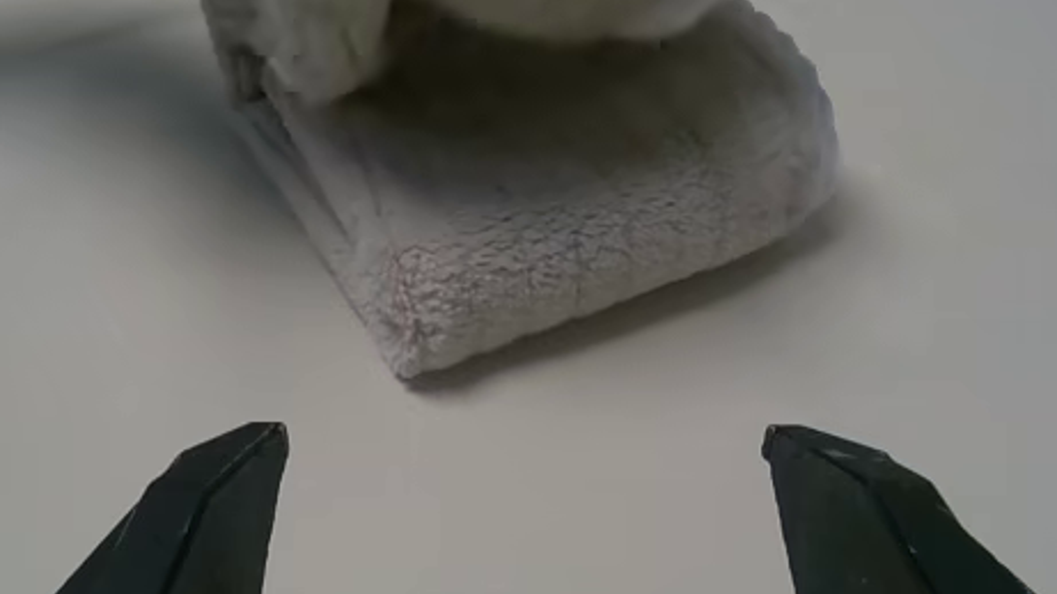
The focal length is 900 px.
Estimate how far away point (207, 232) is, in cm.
24.1
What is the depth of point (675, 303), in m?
0.226
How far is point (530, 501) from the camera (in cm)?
18.7
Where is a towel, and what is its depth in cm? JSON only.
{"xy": [514, 189], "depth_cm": 21.9}
